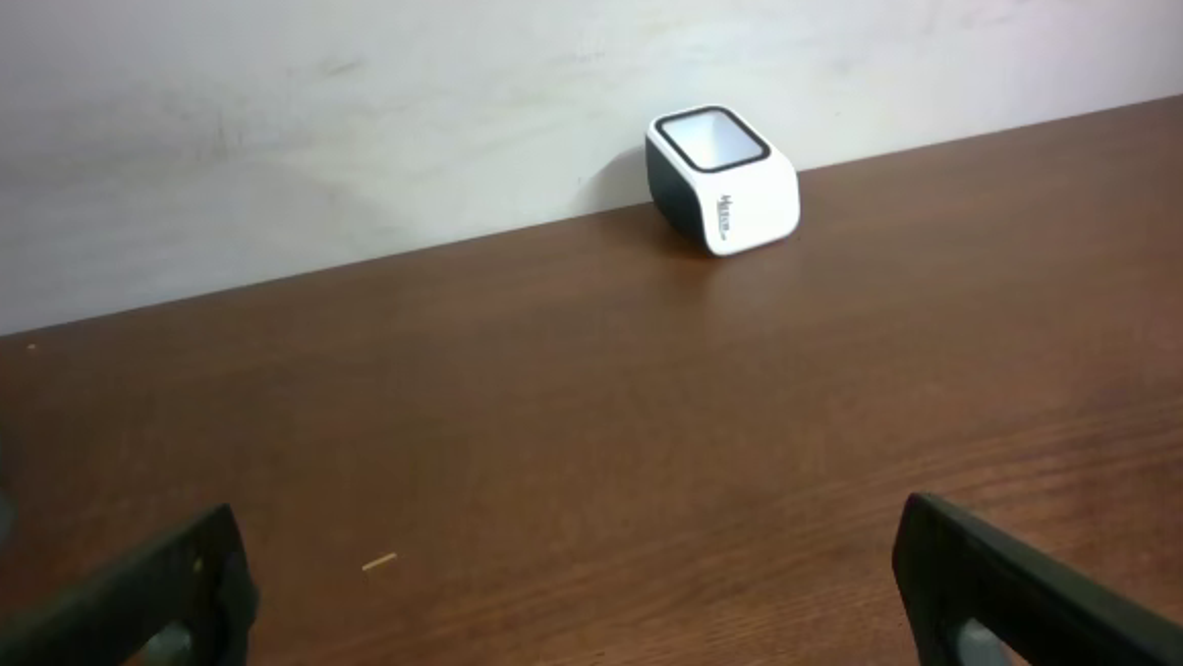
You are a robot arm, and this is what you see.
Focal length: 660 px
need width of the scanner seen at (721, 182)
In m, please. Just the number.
0.102

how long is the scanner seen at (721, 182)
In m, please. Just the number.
0.146

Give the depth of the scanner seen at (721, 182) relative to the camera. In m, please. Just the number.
0.516

